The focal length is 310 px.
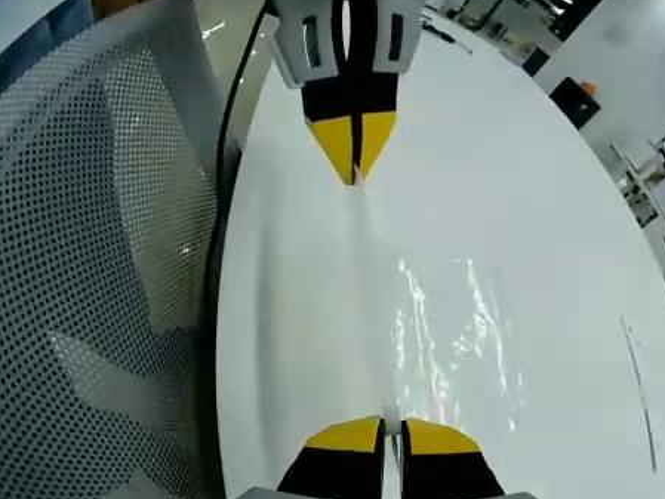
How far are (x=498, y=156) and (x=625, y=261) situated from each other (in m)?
0.38

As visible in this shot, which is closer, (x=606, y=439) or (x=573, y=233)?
(x=606, y=439)

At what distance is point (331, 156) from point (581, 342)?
35.2 cm

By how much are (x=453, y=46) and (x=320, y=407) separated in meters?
0.86

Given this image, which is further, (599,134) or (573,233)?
(599,134)

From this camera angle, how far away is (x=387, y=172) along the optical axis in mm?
311

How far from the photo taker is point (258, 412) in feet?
0.57

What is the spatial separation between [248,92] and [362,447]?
35.2cm

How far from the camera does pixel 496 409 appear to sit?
21.1cm

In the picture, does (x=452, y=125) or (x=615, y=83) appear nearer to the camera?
(x=452, y=125)

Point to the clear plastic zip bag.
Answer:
(456, 332)

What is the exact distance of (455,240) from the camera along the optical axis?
11.45 inches

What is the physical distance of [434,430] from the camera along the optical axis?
0.291 feet

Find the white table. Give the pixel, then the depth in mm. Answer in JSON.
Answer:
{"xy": [567, 227], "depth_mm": 388}

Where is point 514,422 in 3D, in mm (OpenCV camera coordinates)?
(151, 152, 207)

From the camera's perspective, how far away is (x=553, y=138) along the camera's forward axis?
22.53 inches

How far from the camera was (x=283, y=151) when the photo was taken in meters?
0.28

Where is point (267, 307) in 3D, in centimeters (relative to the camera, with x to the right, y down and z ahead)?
(-4.5, 3.9, 21.0)

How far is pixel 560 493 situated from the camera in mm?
173
